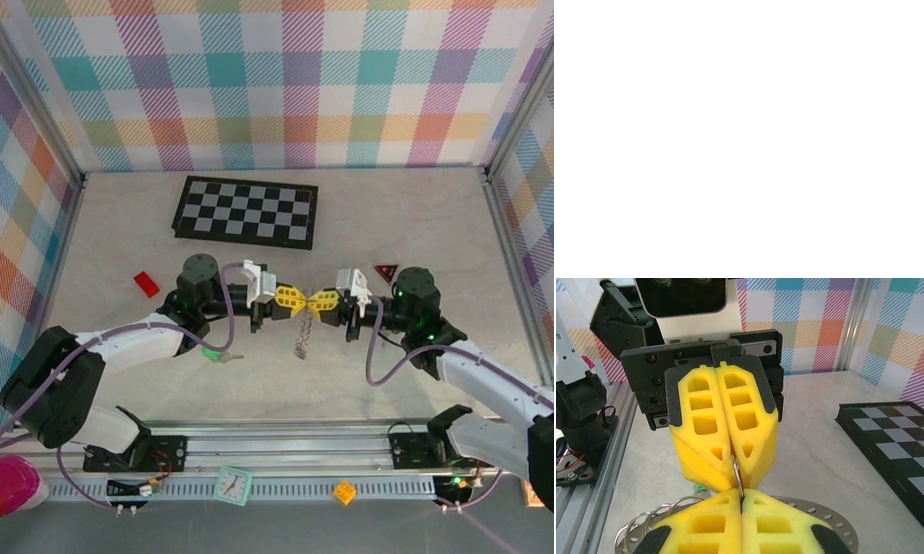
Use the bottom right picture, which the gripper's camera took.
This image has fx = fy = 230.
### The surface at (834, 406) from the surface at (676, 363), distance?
about 54.2 cm

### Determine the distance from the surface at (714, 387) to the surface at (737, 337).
about 5.5 cm

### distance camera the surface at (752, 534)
about 6.0 cm

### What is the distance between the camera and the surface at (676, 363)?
about 13.0 cm

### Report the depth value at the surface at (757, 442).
about 9.7 cm

